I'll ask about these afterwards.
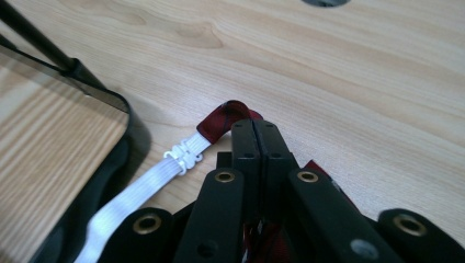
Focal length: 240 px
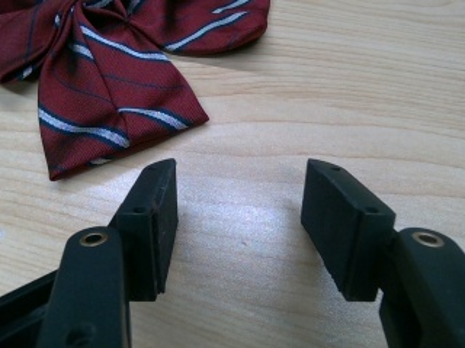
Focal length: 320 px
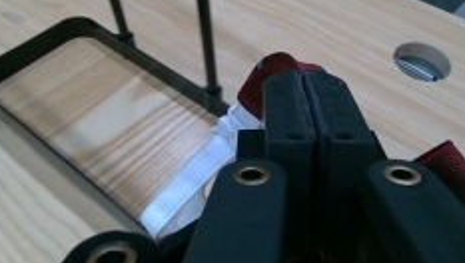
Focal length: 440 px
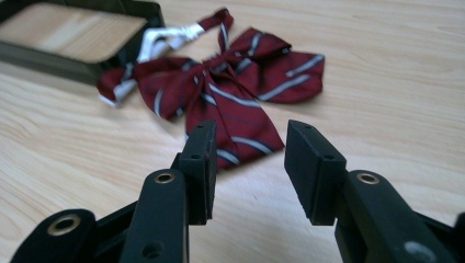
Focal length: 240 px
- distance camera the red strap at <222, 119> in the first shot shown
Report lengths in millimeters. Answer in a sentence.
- The distance from the camera to the red strap at <222, 119> in the first shot shown comes out to 123 millimetres.
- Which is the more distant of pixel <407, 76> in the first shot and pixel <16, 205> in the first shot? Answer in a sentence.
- Of pixel <407, 76> in the first shot and pixel <16, 205> in the first shot, the one sitting further away is pixel <407, 76> in the first shot.
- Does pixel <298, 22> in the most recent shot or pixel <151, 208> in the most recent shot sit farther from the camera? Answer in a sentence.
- Seen from the camera, of pixel <298, 22> in the most recent shot and pixel <151, 208> in the most recent shot the further one is pixel <298, 22> in the most recent shot.
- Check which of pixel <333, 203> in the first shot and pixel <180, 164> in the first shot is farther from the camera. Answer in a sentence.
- Ranking pixel <333, 203> in the first shot and pixel <180, 164> in the first shot by depth, the farther comes out as pixel <180, 164> in the first shot.
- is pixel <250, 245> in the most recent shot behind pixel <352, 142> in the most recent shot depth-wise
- no
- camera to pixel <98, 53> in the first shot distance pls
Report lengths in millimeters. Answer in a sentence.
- The depth of pixel <98, 53> in the first shot is 176 millimetres.
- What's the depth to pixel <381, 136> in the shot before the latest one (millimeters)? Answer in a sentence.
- Seen from the camera, pixel <381, 136> in the shot before the latest one lies at a depth of 317 millimetres.
